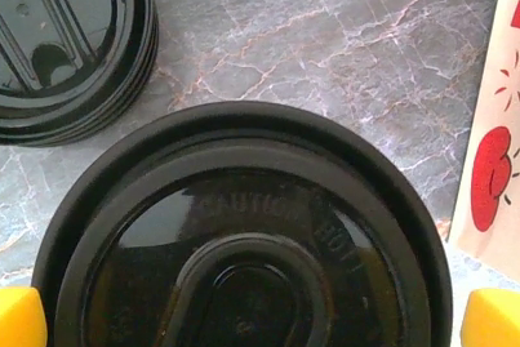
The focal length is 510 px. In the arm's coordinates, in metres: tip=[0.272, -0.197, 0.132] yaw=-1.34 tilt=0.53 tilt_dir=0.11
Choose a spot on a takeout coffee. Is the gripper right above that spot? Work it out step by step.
Takeout coffee: pixel (245, 266)
Where the gripper would land: (251, 312)
Error right in the image ~ 0.000 m
Error up in the image ~ 0.009 m
Image right, in the arm's axes = (cos(yaw), sin(yaw)) = (cos(-1.34), sin(-1.34)) = (0.229, -0.973)
Image up, in the arm's axes = (-sin(yaw), cos(yaw)) = (0.973, 0.229)
Move = error right * image right + error up * image up = 0.000 * (0.229, -0.973) + 0.009 * (0.973, 0.229) = (0.009, 0.002) m
New position = tip + move = (0.272, -0.197) + (0.009, 0.002) = (0.281, -0.195) m
Distance to move = sqrt(0.009**2 + 0.002**2) = 0.009 m
Lined up (within 0.02 m)? 0.009 < 0.02, so yes
